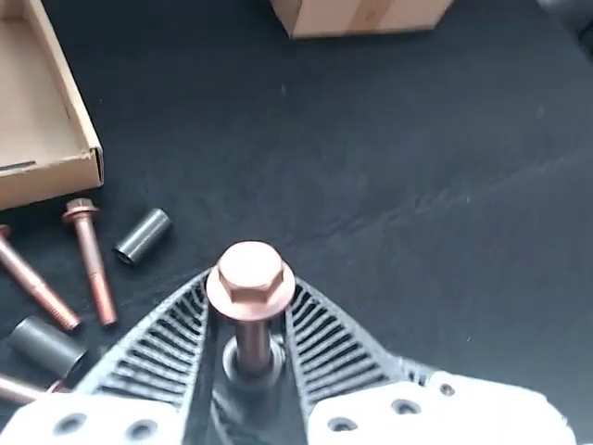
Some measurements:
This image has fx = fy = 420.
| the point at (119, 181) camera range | 27cm. |
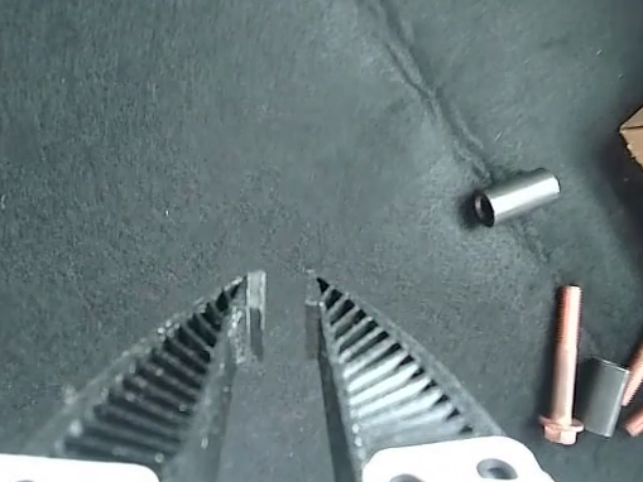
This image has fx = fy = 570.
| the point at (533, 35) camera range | 25cm. |
